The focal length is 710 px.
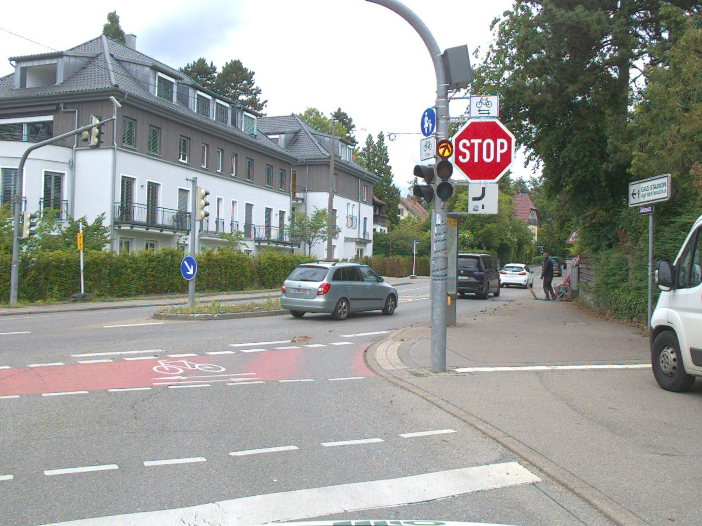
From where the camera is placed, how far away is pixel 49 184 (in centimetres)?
4239

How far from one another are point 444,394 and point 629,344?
6.23 meters

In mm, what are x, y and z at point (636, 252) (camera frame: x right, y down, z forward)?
(6965, -236, 17241)

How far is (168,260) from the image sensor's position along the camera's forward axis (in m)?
31.8

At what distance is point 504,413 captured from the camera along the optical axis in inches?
289

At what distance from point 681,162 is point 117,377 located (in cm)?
1198

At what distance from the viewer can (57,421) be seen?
659 cm

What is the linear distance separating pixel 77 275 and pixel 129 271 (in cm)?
233

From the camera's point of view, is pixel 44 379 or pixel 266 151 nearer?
pixel 44 379

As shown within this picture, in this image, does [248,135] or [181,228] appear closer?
[181,228]

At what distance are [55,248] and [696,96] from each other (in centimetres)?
2825

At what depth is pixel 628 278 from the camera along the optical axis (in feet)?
58.5

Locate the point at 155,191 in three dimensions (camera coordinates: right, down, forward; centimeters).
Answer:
(-1102, -384, 4004)

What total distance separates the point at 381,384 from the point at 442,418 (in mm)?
2099

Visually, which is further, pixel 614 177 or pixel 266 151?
pixel 266 151

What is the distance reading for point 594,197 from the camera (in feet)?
68.8

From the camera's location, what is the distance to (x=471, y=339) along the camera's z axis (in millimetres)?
14154

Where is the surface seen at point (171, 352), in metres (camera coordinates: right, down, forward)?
(-2.98, 1.41, 11.76)

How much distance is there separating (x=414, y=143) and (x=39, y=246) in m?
28.2

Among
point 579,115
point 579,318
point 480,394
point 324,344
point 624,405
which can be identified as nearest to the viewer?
point 624,405

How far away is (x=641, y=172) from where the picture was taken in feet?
51.8

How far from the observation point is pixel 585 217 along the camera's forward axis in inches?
810

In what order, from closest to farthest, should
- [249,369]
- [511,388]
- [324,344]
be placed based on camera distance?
[511,388], [249,369], [324,344]
